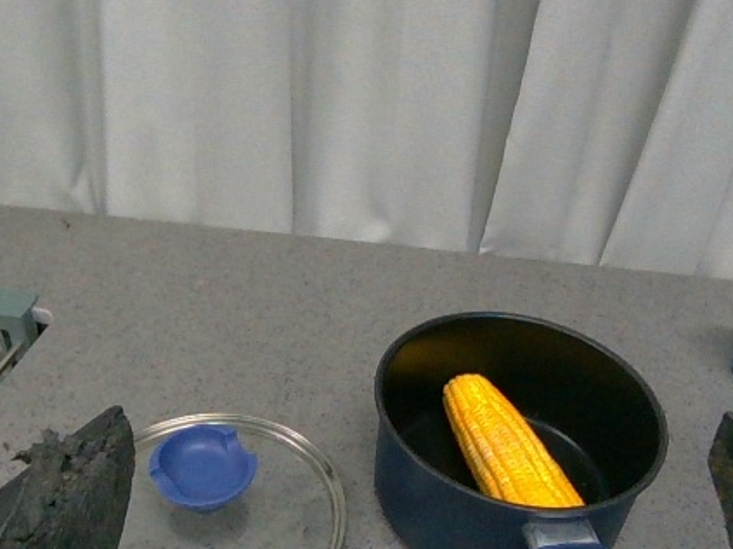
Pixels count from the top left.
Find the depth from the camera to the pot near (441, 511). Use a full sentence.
From the lens, the pot near (441, 511) is about 36.1 cm away.

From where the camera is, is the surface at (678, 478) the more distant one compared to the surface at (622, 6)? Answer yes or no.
No.

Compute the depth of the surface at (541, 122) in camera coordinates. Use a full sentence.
The surface at (541, 122) appears at a camera distance of 63.8 cm.

